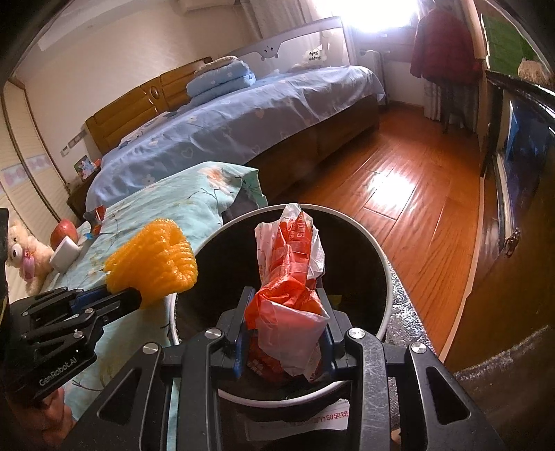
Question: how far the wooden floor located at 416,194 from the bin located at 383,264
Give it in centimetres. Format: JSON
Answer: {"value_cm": 87.2}

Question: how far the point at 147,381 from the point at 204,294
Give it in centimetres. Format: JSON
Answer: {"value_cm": 17.6}

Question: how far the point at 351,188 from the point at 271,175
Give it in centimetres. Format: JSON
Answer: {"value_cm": 37.6}

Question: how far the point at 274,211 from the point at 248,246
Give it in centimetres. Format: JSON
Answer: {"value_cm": 5.2}

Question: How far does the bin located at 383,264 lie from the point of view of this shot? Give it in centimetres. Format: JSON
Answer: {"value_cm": 15.5}

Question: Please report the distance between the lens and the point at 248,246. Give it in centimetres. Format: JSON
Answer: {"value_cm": 24.9}

